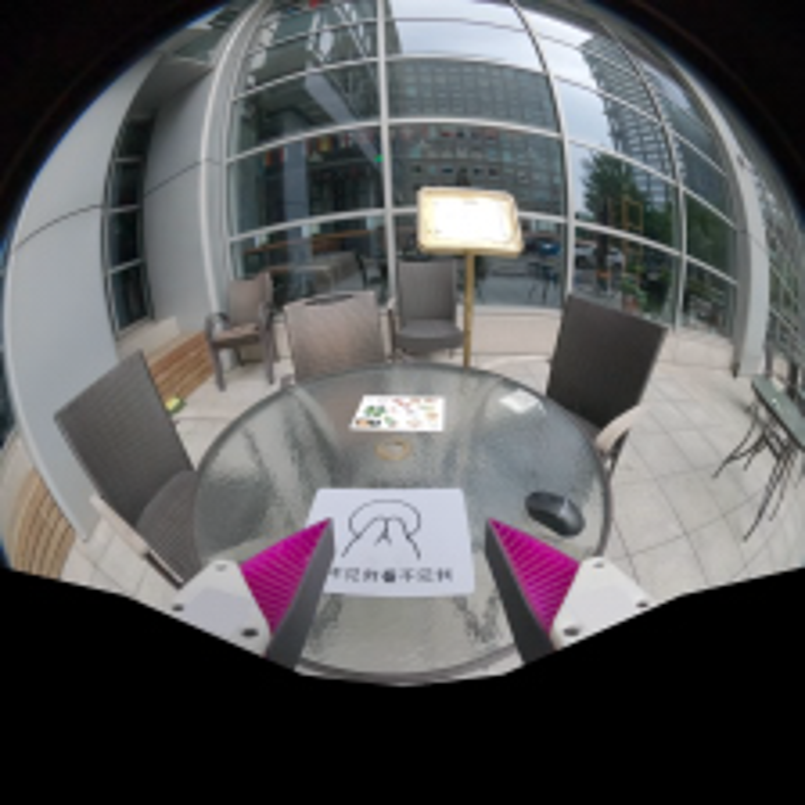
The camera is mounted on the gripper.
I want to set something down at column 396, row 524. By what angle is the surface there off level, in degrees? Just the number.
0

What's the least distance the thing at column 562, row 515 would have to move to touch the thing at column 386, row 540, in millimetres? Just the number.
100

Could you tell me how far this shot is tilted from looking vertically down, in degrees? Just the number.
60

